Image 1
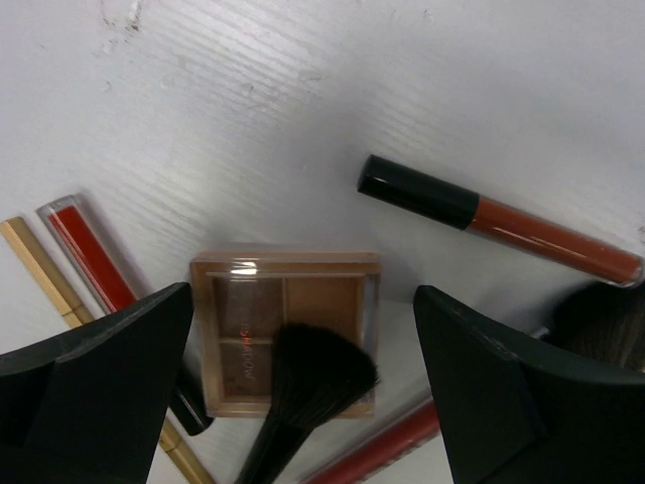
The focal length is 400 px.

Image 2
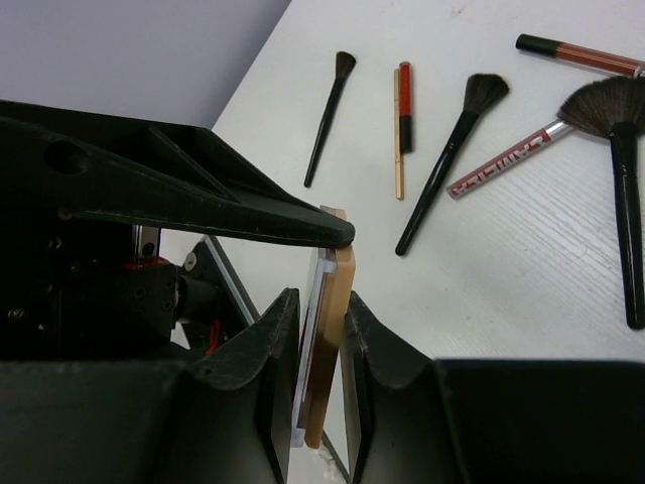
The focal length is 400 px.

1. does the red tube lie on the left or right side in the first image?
left
